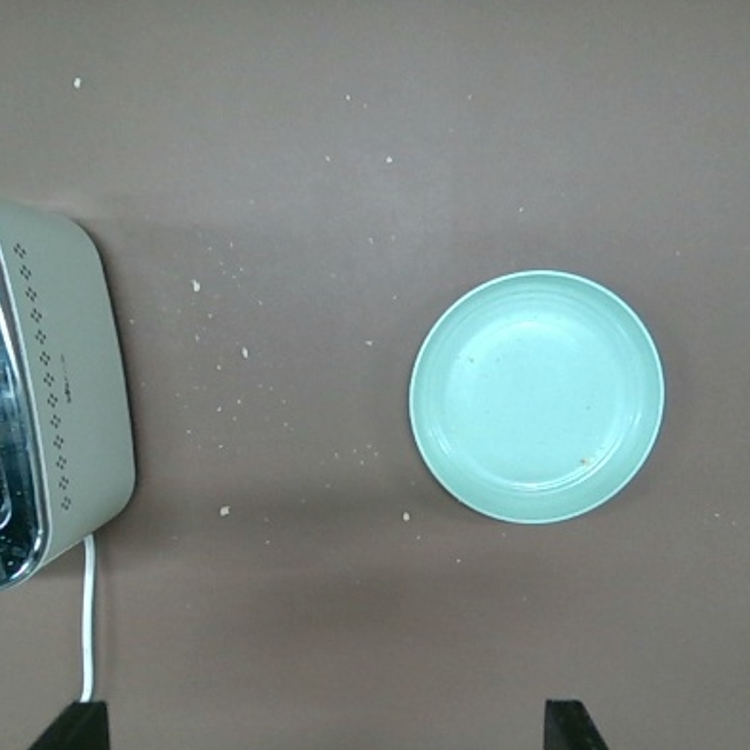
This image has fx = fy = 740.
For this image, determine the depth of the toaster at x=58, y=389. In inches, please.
18.3 in
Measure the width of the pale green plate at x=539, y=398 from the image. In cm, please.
19.9 cm
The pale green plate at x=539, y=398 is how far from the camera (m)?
0.593 m
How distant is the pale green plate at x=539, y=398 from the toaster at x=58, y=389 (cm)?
35.6 cm
